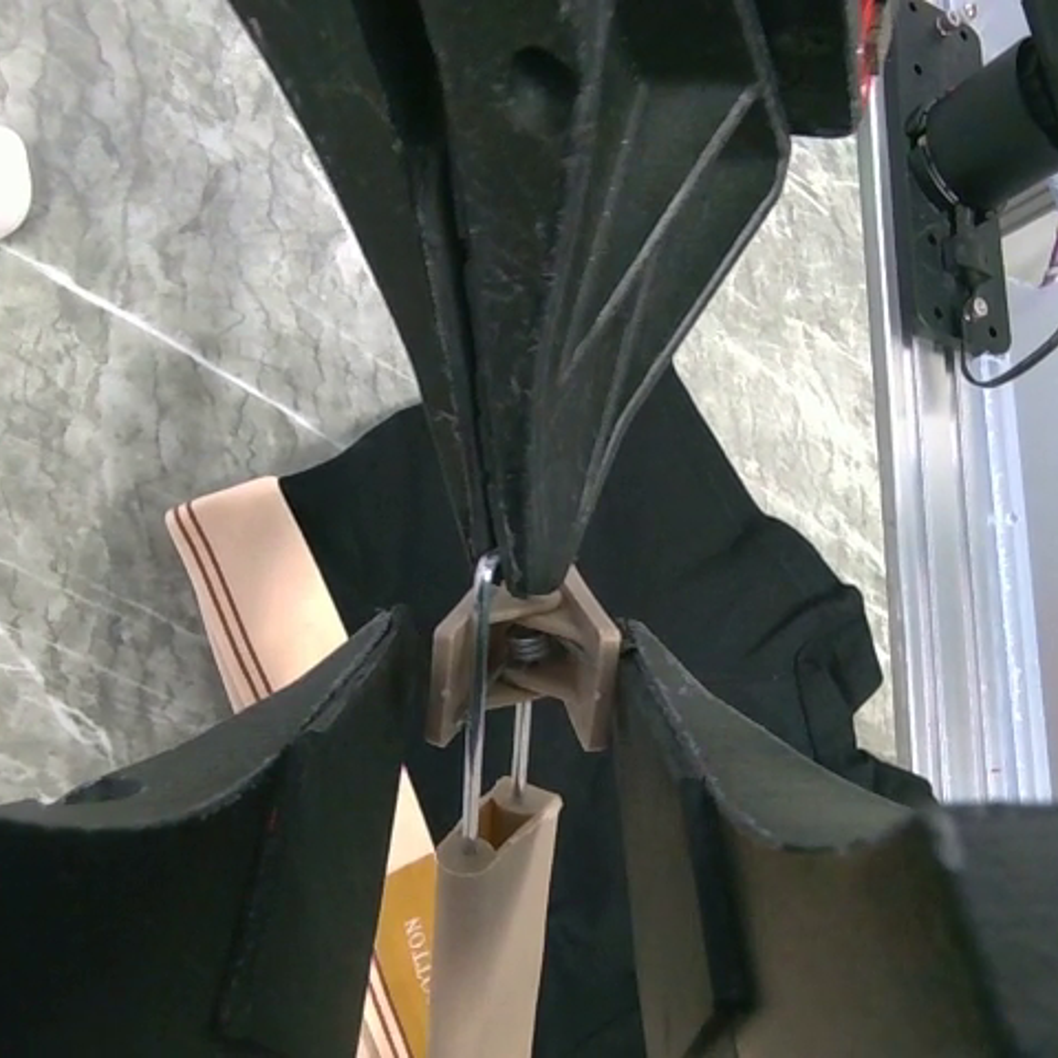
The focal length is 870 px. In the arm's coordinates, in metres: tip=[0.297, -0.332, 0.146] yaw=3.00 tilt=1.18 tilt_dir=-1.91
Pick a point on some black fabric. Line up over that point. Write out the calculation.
Black fabric: pixel (684, 556)
Where the gripper would land: (511, 636)
Gap right in the image ≈ 0.124 m
Gap up in the image ≈ 0.055 m
Image right, in the arm's axes = (cos(yaw), sin(yaw)) = (cos(3.00), sin(3.00)) = (-0.990, 0.141)
Image up, in the arm's axes = (-sin(yaw), cos(yaw)) = (-0.141, -0.990)
Move = gap right * image right + gap up * image up = 0.124 * (-0.990, 0.141) + 0.055 * (-0.141, -0.990) = (-0.131, -0.037) m
Target = tip + move = (0.297, -0.332) + (-0.131, -0.037) = (0.166, -0.369) m
Distance to move = sqrt((-0.131)^2 + (-0.037)^2) = 0.136 m
Lined up already (within 0.02 m)? 0.136 >= 0.02, so no
